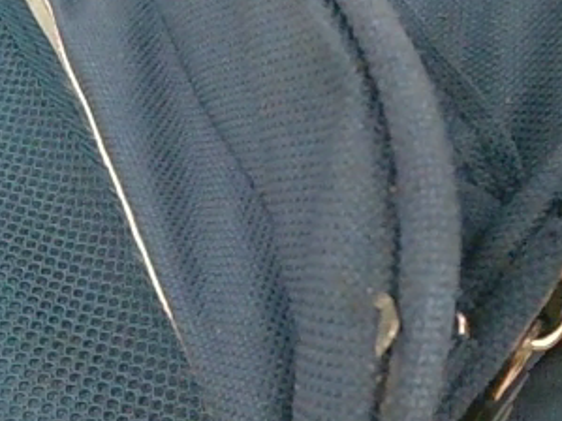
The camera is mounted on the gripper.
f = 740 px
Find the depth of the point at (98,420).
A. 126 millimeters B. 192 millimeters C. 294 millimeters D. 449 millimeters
A
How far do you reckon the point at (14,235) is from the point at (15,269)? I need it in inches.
0.3 inches.
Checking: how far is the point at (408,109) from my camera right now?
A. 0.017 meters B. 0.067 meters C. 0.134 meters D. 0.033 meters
B
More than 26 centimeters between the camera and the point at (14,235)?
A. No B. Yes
A
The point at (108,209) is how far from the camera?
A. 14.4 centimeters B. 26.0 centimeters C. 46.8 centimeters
A
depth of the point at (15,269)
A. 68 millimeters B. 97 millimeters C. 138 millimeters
C
